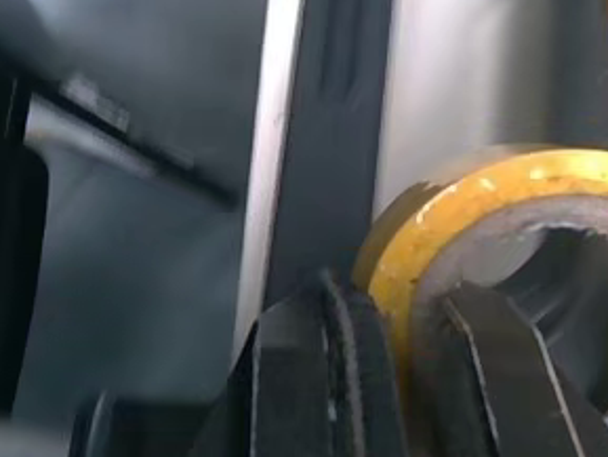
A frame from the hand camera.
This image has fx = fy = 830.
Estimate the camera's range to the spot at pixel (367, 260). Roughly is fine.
10 cm.
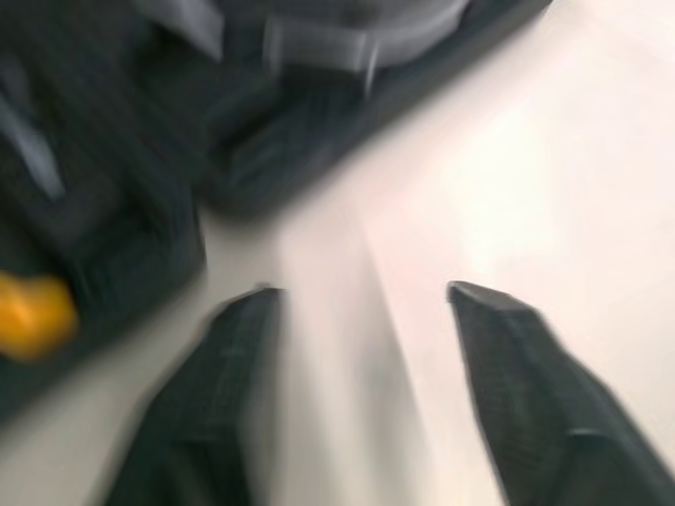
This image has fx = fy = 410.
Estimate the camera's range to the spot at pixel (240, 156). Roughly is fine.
15 cm.
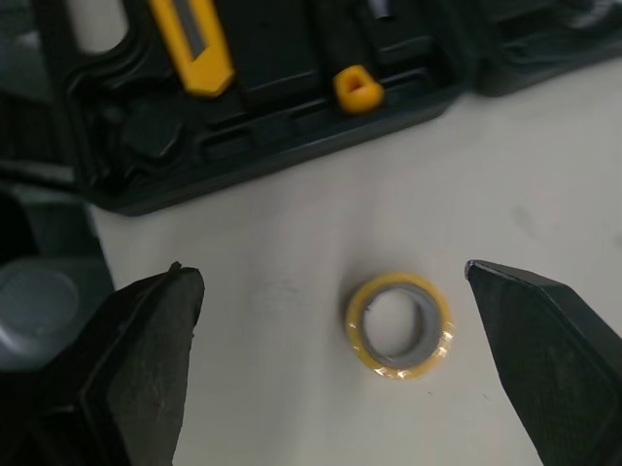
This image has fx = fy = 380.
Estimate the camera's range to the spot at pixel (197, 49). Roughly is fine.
18 cm.
